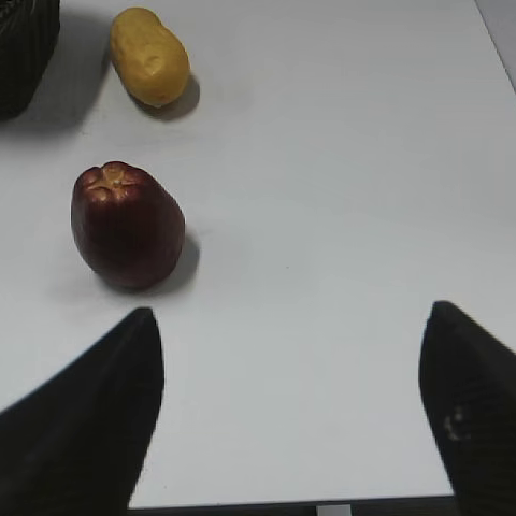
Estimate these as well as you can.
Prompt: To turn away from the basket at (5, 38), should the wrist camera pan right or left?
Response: right

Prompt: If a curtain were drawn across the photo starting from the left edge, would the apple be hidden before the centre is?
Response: yes

